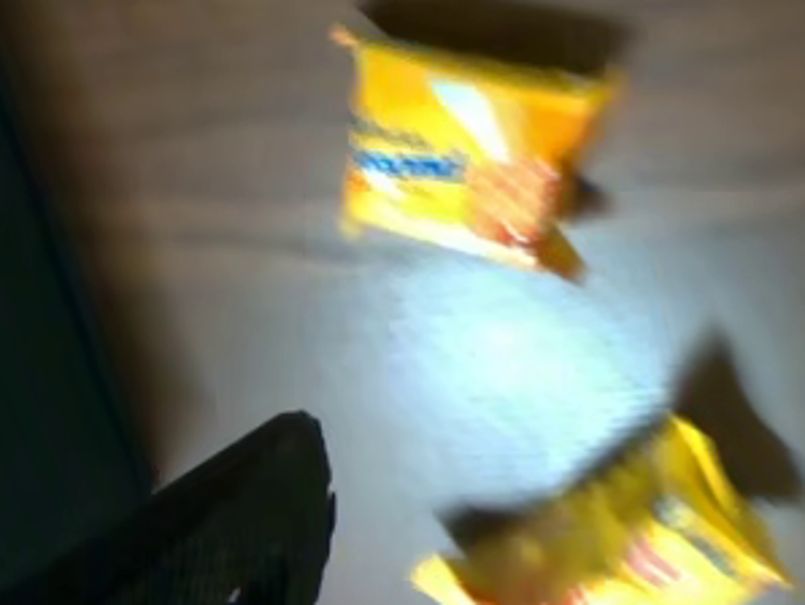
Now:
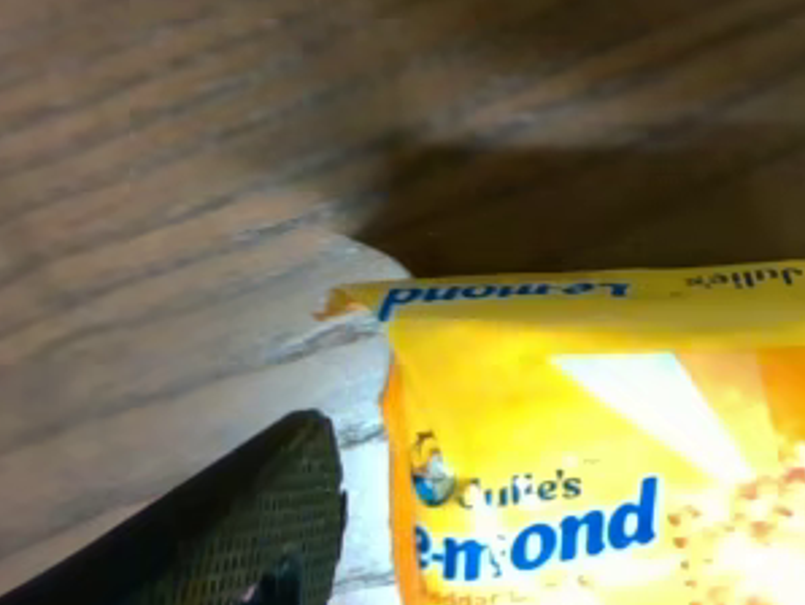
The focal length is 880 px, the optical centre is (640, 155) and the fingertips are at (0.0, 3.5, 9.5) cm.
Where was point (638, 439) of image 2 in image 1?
[462, 132]
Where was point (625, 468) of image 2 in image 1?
[452, 144]
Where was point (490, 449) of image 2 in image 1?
[394, 118]
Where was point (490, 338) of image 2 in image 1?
[408, 68]
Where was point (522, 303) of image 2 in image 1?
[427, 57]
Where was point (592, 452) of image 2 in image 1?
[440, 132]
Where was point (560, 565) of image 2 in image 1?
[415, 182]
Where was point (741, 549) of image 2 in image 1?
[500, 198]
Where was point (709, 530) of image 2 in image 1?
[487, 185]
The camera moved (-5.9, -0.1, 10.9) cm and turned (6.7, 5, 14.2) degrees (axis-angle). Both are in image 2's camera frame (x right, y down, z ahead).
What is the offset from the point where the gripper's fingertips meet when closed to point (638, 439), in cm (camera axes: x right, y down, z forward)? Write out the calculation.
Same point in image 1: (462, 132)
Lens distortion: small
Corrected for the turn = (462, 132) rotated by (-6.7, -5, -14.2) degrees = (392, 290)
Disparity in x = 392 - 638 = -246 px
Pixels from centre = 392 - 640 = -248 px
Depth = (focal length × move right - pixels from centre × move ahead) / disparity = (880 × (-5.9) - (-248) × 10.9) / (-246) = (-5192 - (-2703.2)) / (-246) = -2488.8 / (-246) = 10.1 cm
Right of the camera = (x - centre x) × depth / focal length = (638 - 640) × 10.1 / 880 = 0.0 cm
Down from the camera = (y - centre y) × depth / focal length = (439 - 155) × 10.1 / 880 = 3.3 cm
Offset = (right, down, depth) - fingertips = (0.0, 3.3, 10.1) - (0.0, 3.5, 9.5) = (0.0, -0.2, 0.6) cm
Between the fingers? maybe
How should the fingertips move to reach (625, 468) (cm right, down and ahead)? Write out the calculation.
Same point in image 1: (452, 144)
Lens distortion: small
Corrected for the turn = (452, 144) rotated by (-6.7, -5, -14.2) degrees = (385, 305)
Disparity in x = 385 - 625 = -240 px
Pixels from centre = 385 - 640 = -255 px
Depth = (focal length × move right - pixels from centre × move ahead) / disparity = (880 × (-5.9) - (-255) × 10.9) / (-240) = (-5192 - (-2779.5)) / (-240) = -2412.5 / (-240) = 10.1 cm
Right of the camera = (x - centre x) × depth / focal length = (625 - 640) × 10.1 / 880 = -0.2 cm
Down from the camera = (y - centre y) × depth / focal length = (468 - 155) × 10.1 / 880 = 3.6 cm
Offset = (right, down, depth) - fingertips = (-0.2, 3.6, 10.1) - (0.0, 3.5, 9.5) = (-0.2, 0.1, 0.6) cm
Between the fingers? yes
